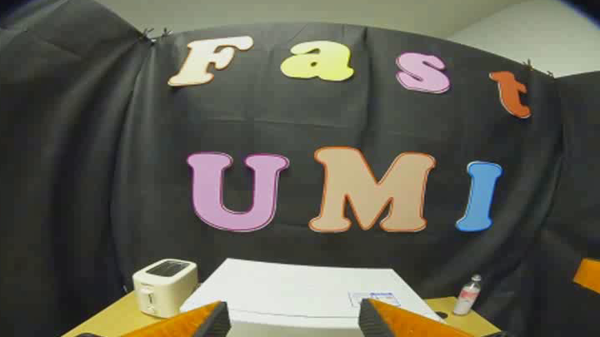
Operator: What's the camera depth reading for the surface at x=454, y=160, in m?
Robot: Roughly 0.733 m.
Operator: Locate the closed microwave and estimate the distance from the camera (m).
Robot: I can't find the closed microwave in this picture.
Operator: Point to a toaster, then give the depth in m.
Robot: x=165, y=286, 0.530 m
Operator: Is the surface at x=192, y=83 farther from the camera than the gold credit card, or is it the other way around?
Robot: There isn't a gold credit card in this view.
